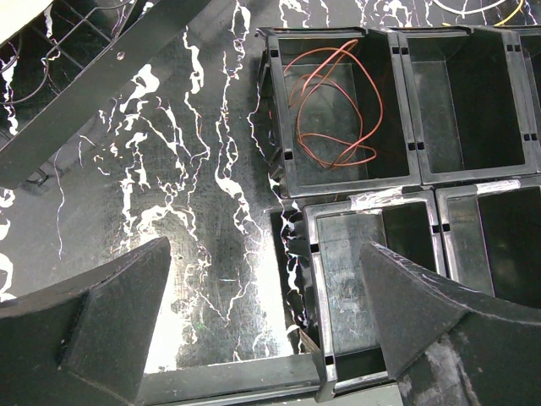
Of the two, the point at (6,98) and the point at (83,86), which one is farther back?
the point at (6,98)
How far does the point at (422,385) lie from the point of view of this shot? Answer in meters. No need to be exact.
0.09 meters
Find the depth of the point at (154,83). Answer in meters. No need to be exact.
0.34 meters
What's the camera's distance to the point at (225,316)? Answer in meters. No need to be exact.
0.32 meters
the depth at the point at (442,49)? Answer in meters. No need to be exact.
0.37 meters
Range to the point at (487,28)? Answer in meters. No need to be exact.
0.34 meters
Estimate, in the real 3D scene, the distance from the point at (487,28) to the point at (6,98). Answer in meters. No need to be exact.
0.48 meters
